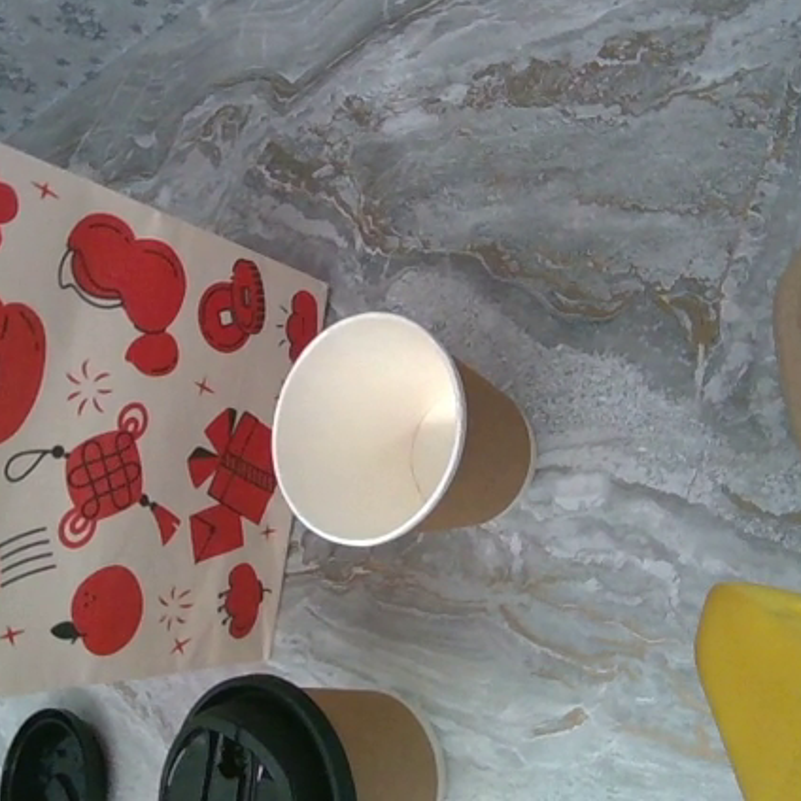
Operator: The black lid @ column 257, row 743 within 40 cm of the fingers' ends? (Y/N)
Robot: Y.
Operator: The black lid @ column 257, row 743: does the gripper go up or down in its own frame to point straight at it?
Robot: Down.
